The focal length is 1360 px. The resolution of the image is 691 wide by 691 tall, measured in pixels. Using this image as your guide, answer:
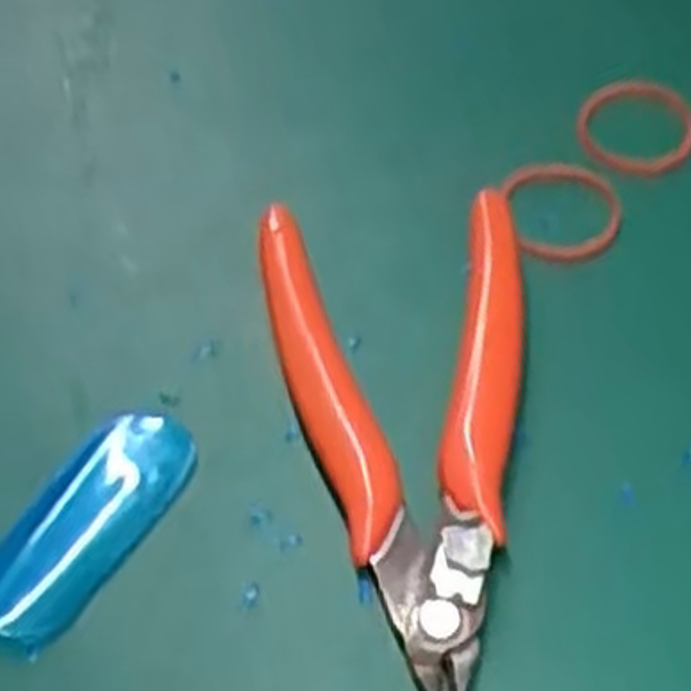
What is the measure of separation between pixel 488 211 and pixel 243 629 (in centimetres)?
10.9

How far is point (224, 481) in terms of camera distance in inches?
11.12

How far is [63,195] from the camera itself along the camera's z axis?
0.349 m

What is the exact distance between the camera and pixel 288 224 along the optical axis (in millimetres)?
302

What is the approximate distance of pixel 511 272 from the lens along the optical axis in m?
0.299

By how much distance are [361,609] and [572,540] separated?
4.4cm

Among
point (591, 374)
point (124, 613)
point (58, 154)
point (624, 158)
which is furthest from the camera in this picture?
point (58, 154)

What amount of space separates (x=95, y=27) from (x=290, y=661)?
0.664 feet

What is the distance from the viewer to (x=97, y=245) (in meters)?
0.332

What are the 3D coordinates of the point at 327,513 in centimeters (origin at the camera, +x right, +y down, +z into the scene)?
(-0.4, 3.4, 27.3)

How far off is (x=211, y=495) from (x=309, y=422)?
0.097 feet

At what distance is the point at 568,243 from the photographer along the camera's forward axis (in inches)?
12.41

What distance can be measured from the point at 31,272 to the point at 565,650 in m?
0.163

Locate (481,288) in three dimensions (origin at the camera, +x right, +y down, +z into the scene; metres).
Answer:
(0.029, -0.012, 0.290)

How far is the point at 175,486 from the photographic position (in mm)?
283

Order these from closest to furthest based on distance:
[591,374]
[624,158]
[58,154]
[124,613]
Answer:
[124,613] → [591,374] → [624,158] → [58,154]

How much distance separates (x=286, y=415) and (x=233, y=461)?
15 millimetres

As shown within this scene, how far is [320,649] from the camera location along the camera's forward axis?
0.258m

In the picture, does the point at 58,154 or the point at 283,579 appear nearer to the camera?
the point at 283,579

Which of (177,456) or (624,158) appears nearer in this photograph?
(177,456)

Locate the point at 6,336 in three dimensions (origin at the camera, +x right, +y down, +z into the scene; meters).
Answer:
(-0.084, -0.002, 0.339)

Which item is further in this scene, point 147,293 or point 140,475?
point 147,293

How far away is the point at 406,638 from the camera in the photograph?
0.249m
